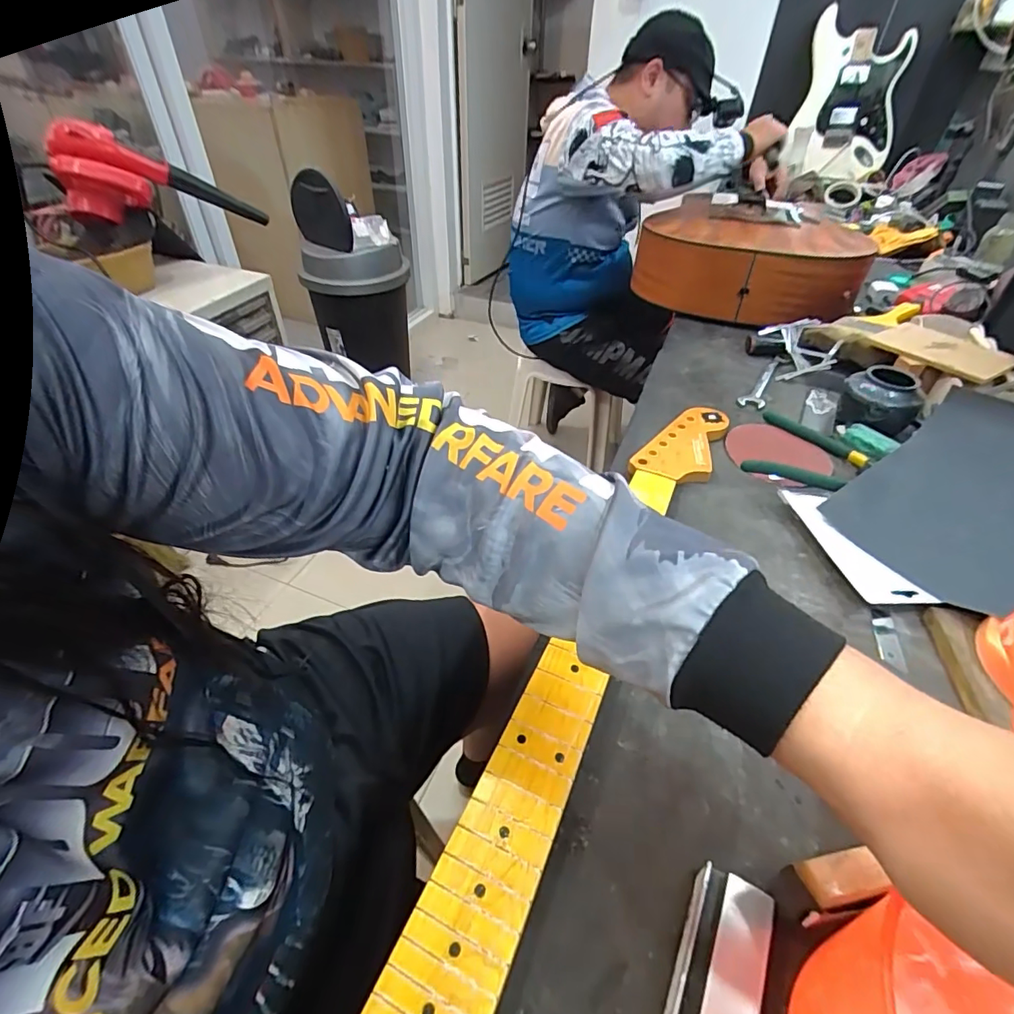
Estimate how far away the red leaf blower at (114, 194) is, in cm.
109.4
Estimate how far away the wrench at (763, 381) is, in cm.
74.6
